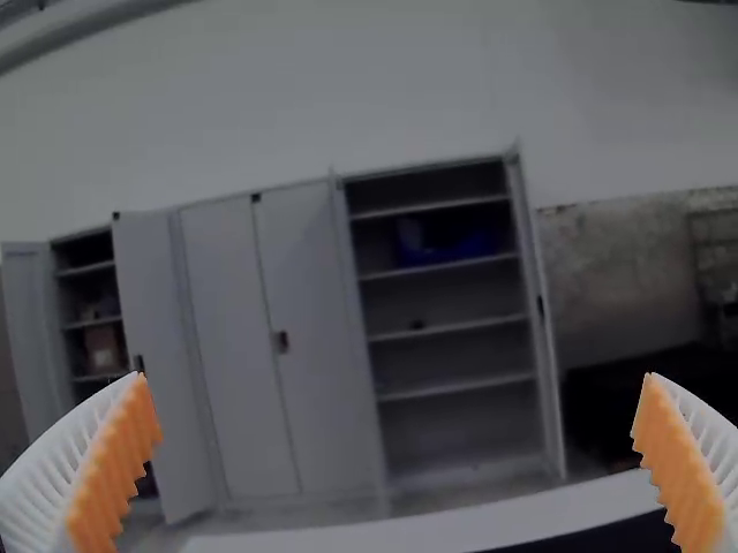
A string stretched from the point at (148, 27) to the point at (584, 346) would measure 12.1 feet.
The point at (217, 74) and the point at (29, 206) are 5.5 feet apart.
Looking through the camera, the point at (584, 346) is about 13.1 feet away.
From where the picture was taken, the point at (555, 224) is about 13.0 feet away.
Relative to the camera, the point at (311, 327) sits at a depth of 11.6 feet.
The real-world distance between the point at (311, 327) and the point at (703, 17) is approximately 11.8 feet.
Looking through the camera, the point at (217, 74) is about 12.3 feet away.
